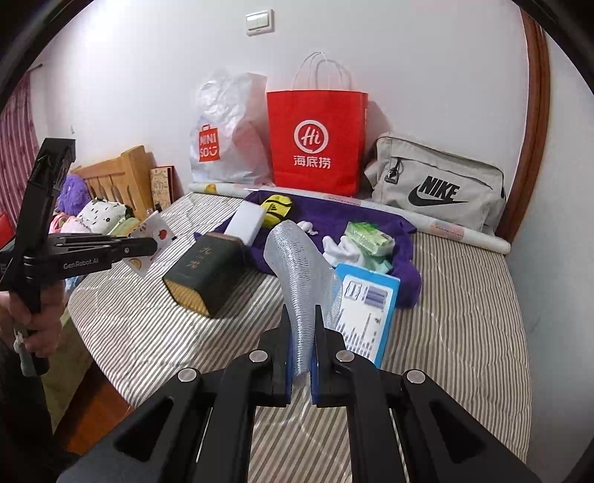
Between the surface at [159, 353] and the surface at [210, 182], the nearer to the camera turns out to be the surface at [159, 353].
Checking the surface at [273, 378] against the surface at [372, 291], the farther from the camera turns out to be the surface at [372, 291].
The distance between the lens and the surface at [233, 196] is 60 centimetres.
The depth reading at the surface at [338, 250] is 36 centimetres.
